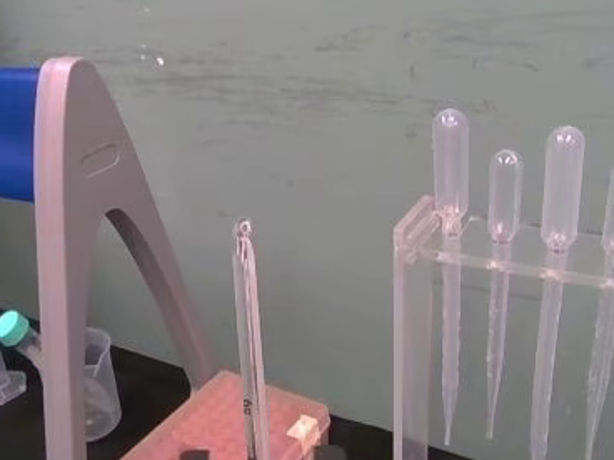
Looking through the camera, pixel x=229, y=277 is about 0.836 m away.
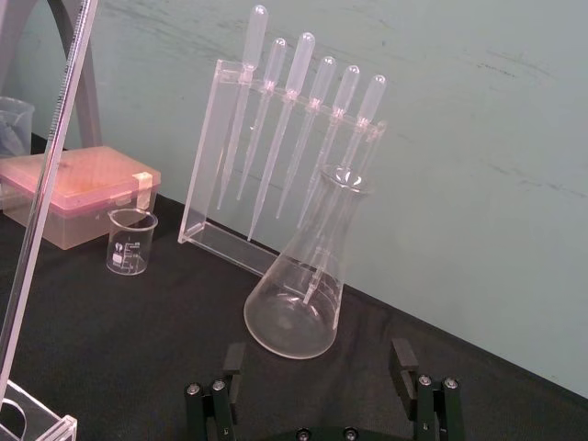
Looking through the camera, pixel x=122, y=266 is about 0.318 m away.
